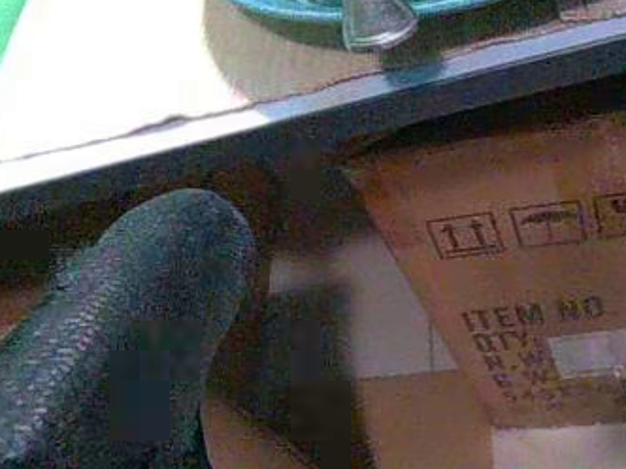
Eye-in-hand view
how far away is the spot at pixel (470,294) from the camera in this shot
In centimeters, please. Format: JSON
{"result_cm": 64.3}
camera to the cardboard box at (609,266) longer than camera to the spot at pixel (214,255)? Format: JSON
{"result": true}
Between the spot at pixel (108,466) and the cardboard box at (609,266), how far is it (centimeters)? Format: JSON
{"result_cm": 56.3}
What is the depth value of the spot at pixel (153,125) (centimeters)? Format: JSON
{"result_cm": 28.9}
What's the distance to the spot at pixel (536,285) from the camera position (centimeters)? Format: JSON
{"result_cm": 61.6}
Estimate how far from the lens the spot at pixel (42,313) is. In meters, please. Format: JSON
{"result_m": 0.074}
